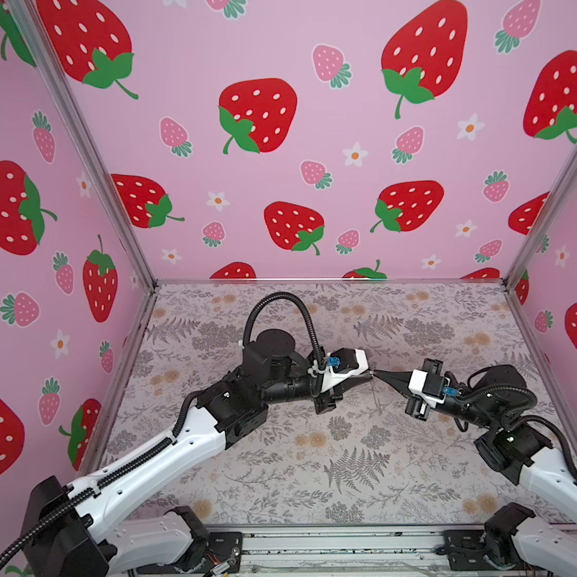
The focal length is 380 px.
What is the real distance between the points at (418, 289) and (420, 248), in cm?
13.3
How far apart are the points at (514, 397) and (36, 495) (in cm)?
60.7
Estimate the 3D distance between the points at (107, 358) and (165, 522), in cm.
57.0
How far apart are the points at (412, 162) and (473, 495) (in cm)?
80.6
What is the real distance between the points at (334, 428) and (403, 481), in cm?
19.5
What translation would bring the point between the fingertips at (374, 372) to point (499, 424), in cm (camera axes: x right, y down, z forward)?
17.1, 6.4, -9.4
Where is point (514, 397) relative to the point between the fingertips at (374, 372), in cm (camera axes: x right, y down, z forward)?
17.8, 1.8, -12.2
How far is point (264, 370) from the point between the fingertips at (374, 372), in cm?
21.9
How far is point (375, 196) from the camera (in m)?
1.046
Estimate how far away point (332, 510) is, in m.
0.810
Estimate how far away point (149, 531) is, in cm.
56.0
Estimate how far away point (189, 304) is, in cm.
118.7
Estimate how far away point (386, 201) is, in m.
1.053
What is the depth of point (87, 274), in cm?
94.7
